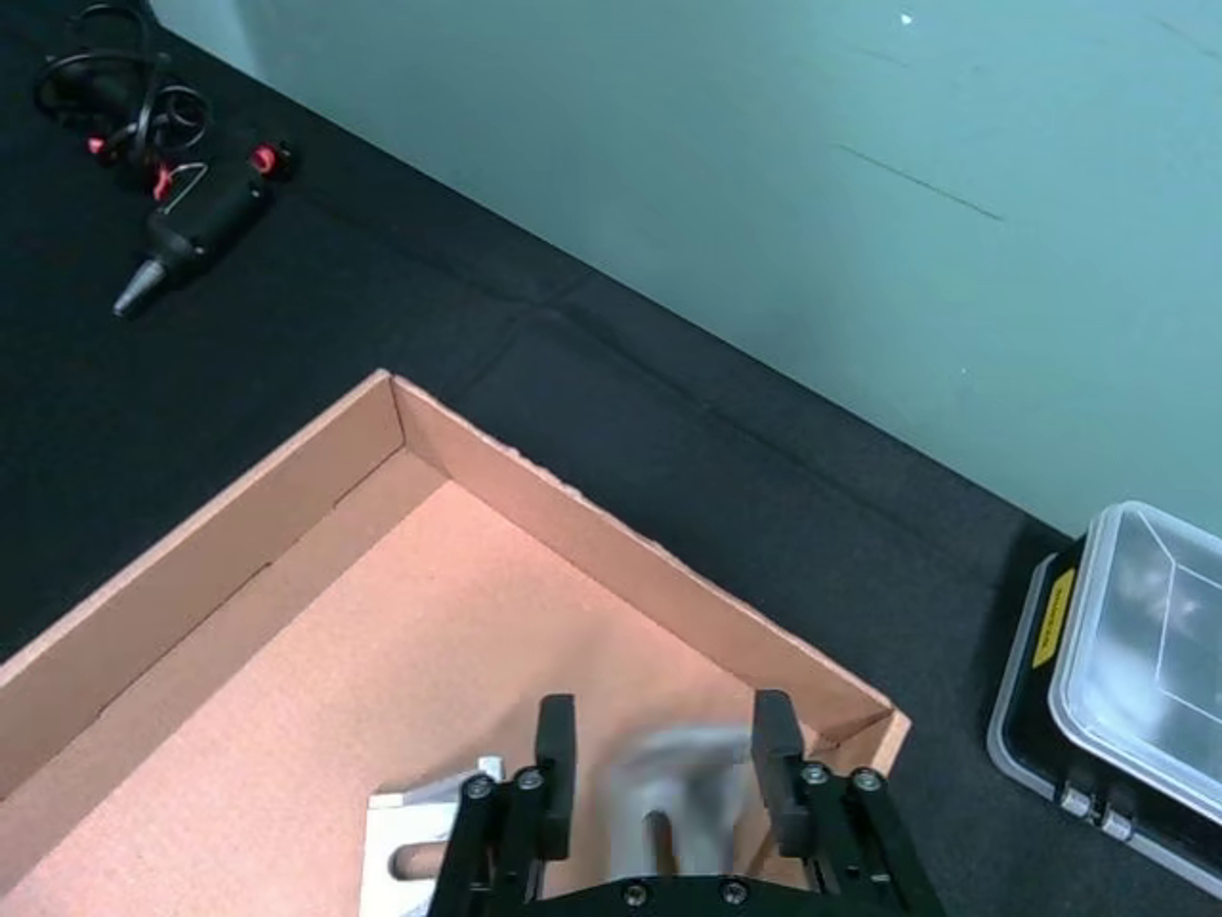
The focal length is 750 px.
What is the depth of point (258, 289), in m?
0.33
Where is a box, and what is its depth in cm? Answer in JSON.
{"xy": [1104, 725], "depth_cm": 20.5}
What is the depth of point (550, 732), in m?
0.15
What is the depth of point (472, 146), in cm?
76.7
